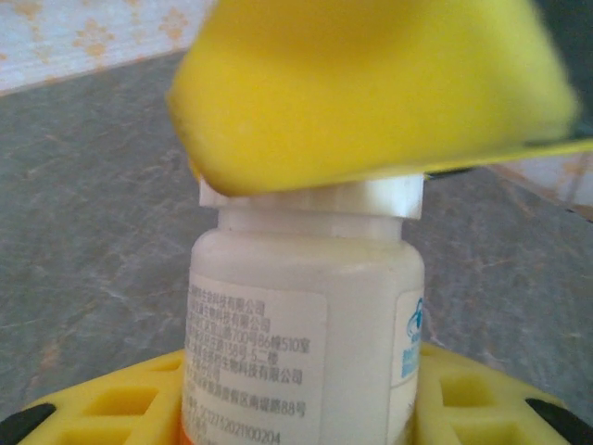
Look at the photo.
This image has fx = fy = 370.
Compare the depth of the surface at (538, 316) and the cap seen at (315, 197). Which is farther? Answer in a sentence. Given the surface at (538, 316) and the cap seen at (315, 197), the farther one from the lens is the surface at (538, 316).
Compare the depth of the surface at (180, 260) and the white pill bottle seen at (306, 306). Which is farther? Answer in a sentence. Given the surface at (180, 260) and the white pill bottle seen at (306, 306), the farther one from the lens is the surface at (180, 260).
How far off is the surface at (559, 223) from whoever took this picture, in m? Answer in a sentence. The distance from the camera to the surface at (559, 223) is 0.487 m.
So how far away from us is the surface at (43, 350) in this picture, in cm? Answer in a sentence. Along the camera's viewing axis, the surface at (43, 350) is 25.8 cm out.
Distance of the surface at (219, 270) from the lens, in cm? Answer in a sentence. The surface at (219, 270) sits 6.0 cm from the camera.
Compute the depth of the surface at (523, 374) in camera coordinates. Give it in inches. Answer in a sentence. The surface at (523, 374) is at a depth of 12.6 in.
